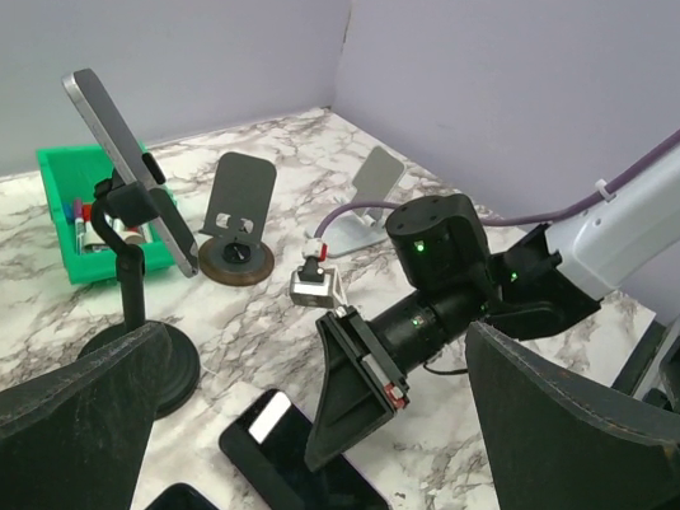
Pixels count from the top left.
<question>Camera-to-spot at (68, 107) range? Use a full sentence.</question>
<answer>By my estimate, the spot at (68, 107) is 67.2 cm from the camera.</answer>
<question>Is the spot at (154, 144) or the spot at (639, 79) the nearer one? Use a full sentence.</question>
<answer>In the comparison between the spot at (154, 144) and the spot at (639, 79), the closer to the camera is the spot at (639, 79).</answer>
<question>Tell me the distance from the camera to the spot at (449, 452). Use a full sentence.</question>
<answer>The range from the camera to the spot at (449, 452) is 47.7 cm.</answer>
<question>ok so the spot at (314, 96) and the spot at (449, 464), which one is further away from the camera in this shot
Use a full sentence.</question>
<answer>When the spot at (314, 96) and the spot at (449, 464) are compared by camera distance, the farther is the spot at (314, 96).</answer>
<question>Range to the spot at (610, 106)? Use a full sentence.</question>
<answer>The distance from the camera to the spot at (610, 106) is 71.2 cm.</answer>
